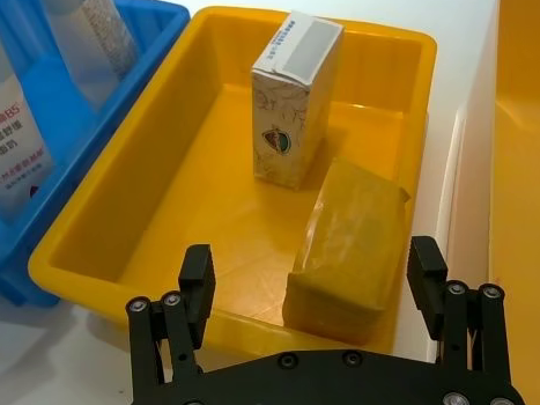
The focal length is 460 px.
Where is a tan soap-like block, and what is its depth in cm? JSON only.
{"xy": [347, 236], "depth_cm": 18.2}
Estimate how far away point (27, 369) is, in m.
0.265
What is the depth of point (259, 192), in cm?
32.4
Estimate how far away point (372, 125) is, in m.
0.355
